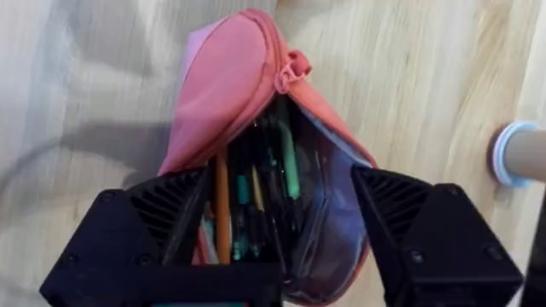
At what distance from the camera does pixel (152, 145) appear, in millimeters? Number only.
246
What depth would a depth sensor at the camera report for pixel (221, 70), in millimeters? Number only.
216
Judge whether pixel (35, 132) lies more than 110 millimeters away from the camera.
yes
